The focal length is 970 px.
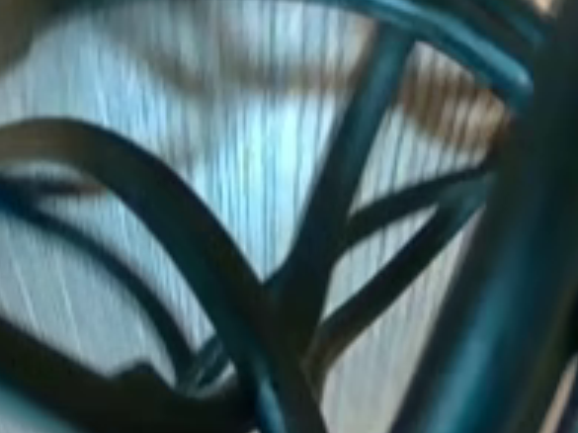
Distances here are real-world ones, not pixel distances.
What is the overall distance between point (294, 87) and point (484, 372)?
103 mm

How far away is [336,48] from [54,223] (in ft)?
0.219

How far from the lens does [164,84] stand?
0.530 ft

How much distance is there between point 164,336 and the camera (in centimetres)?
20.6

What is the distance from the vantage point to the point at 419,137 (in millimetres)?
171

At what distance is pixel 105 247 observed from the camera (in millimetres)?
189

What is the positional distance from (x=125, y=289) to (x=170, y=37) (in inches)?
2.59

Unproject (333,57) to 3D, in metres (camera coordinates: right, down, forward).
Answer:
(0.007, -0.026, 0.157)

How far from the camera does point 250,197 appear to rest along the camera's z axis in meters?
0.183

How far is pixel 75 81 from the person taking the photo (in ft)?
0.524

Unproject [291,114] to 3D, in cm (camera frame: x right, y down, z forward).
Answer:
(0.1, -1.8, 16.6)

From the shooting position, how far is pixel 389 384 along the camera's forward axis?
0.241m

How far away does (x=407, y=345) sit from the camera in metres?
0.228

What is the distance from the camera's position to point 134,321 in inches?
8.25

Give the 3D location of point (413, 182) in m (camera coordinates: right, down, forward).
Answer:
(0.023, -0.006, 0.178)
